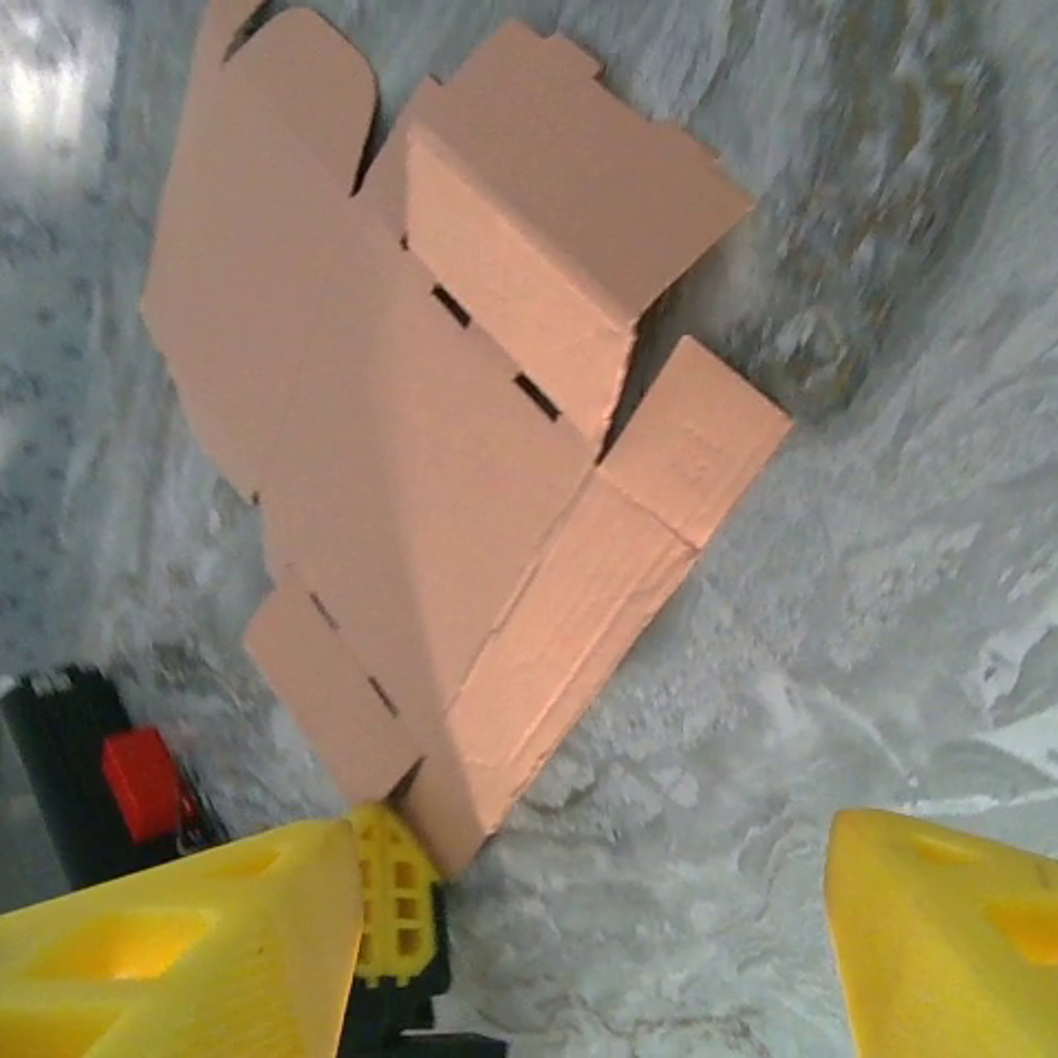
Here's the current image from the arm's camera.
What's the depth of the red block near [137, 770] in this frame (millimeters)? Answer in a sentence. Seen from the camera, the red block near [137, 770] lies at a depth of 527 millimeters.
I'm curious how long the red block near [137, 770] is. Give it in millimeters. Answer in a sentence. The maximum extent of the red block near [137, 770] is roughly 70 millimeters.
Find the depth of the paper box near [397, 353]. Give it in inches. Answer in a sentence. Relative to the camera, the paper box near [397, 353] sits at a depth of 11.5 inches.
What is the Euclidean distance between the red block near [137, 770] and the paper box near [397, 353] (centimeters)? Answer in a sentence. Measured point to point, the red block near [137, 770] and the paper box near [397, 353] are 37.8 centimeters apart.
